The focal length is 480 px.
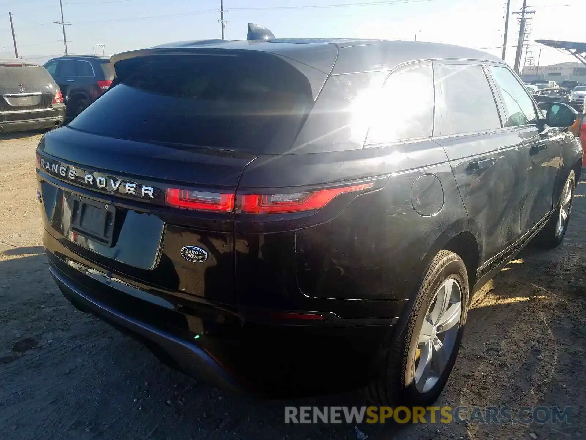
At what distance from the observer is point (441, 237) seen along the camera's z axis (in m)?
2.20

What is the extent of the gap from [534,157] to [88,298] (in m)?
3.00

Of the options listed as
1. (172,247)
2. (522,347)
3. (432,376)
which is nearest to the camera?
(172,247)

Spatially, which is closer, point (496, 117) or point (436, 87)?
point (436, 87)

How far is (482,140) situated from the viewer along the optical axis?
2.73 meters

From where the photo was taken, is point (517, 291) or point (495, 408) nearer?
point (495, 408)

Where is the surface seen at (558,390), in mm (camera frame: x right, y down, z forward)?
(1451, 931, 2615)

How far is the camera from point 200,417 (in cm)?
238

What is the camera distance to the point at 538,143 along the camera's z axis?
3459 mm

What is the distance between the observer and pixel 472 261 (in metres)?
2.72

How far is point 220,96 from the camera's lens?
6.88ft

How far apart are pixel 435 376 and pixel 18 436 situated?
81.2 inches

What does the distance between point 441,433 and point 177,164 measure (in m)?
1.78

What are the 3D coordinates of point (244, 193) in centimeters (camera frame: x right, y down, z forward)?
(-17, -9, 168)

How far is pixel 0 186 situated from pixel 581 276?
6907mm

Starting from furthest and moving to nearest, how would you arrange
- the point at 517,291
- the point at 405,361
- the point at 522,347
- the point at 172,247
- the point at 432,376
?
the point at 517,291 > the point at 522,347 > the point at 432,376 > the point at 405,361 > the point at 172,247

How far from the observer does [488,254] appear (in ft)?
9.55

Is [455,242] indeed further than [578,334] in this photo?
No

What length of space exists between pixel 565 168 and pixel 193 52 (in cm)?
349

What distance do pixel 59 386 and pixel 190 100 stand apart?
1.69 meters

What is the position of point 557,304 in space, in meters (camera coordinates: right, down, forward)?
(2.01, 0.64, 3.64)

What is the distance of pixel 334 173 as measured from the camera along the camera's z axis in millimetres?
1795

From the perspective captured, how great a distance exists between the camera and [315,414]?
242cm
